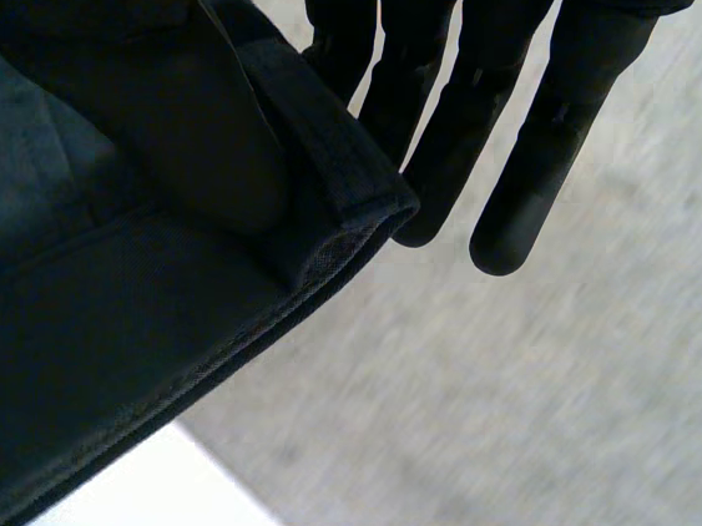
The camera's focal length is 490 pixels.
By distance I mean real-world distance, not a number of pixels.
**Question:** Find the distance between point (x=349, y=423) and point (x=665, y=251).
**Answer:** Approximately 40.9cm

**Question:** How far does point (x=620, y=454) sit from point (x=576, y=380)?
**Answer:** Approximately 9.0cm

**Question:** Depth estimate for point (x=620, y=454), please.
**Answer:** Approximately 53.8cm

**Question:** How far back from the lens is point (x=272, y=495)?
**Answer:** Approximately 59.7cm

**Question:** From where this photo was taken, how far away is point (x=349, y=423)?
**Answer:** Approximately 58.7cm

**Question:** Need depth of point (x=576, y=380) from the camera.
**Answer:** Approximately 55.0cm

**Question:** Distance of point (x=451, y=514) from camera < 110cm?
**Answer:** Yep

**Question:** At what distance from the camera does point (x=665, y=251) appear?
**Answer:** Approximately 54.3cm

